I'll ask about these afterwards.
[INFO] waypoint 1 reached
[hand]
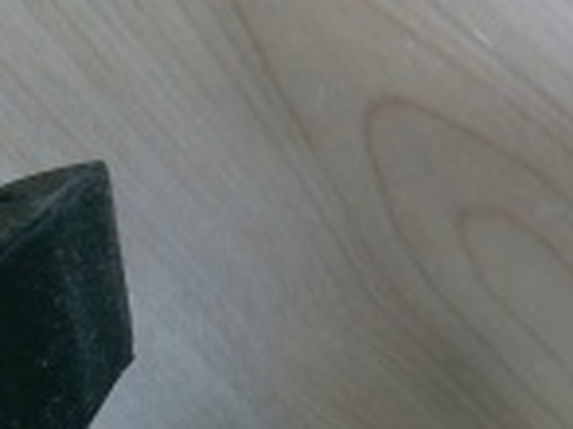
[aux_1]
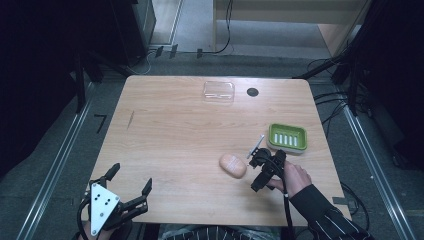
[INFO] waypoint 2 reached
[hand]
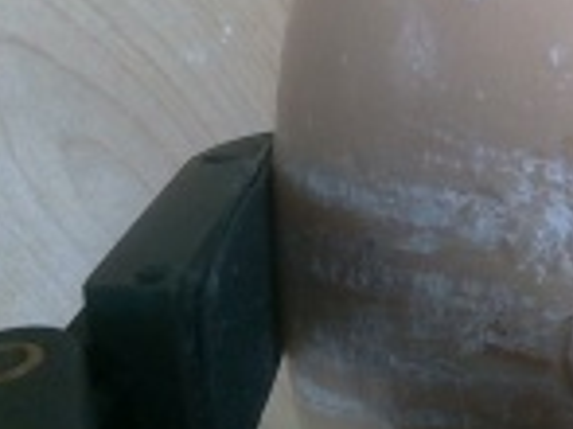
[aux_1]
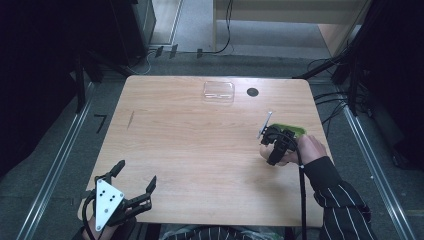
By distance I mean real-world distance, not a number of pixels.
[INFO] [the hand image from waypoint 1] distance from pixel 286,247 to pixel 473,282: 3 cm
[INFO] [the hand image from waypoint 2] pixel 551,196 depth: 6 cm
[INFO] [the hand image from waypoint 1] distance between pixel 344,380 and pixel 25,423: 7 cm
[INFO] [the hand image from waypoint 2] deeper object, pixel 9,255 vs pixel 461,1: Pixel 9,255
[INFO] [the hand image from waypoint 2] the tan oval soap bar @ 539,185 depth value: 6 cm
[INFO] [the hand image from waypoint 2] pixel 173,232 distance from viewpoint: 7 cm
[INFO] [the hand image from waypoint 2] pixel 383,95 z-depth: 7 cm
